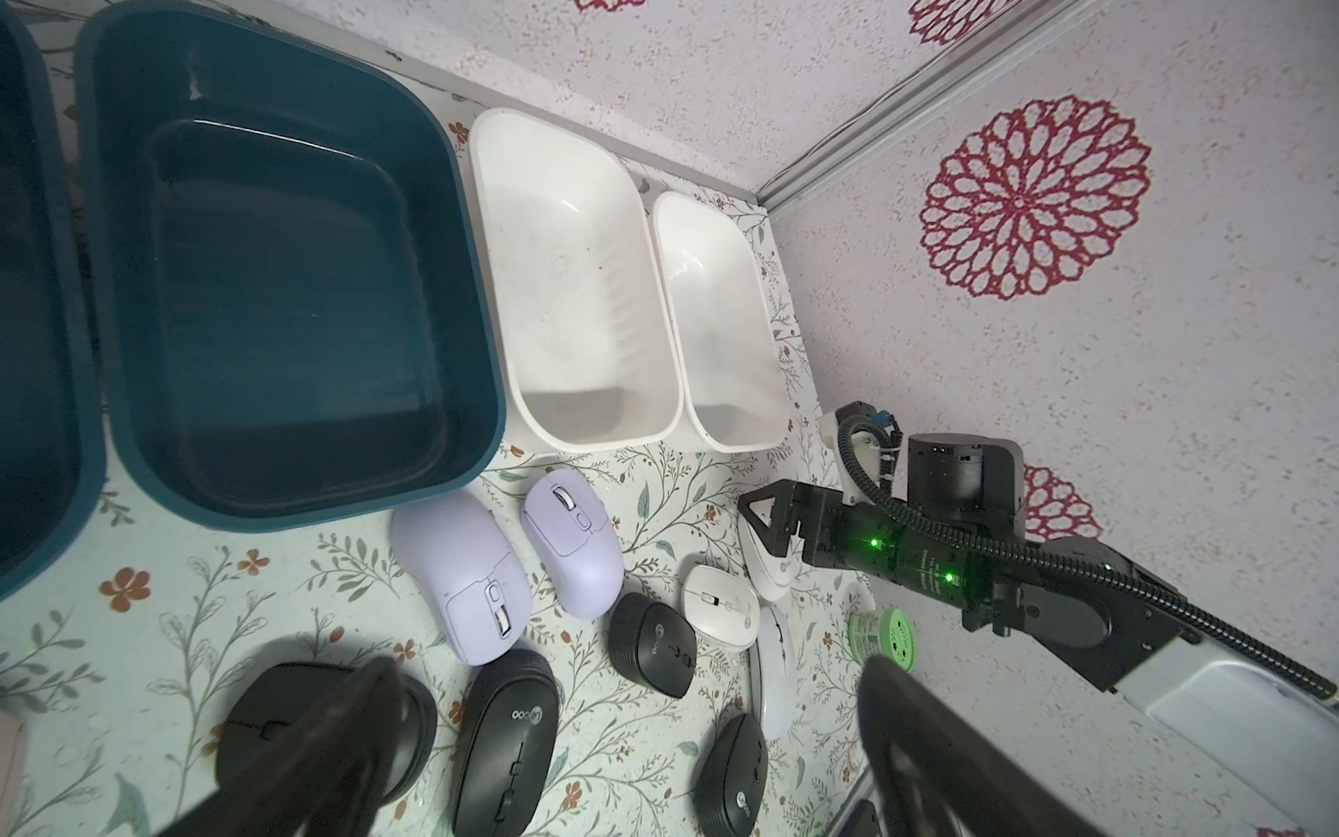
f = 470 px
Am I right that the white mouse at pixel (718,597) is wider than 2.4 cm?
yes

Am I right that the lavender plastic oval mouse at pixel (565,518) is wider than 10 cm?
no

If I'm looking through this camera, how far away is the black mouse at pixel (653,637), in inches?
Around 14.3 in.

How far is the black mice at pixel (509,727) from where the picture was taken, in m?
The black mice at pixel (509,727) sits about 0.279 m away.

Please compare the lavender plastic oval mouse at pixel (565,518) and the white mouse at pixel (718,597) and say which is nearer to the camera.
That's the lavender plastic oval mouse.

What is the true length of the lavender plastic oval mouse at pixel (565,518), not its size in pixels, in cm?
Probably 10.7 cm.

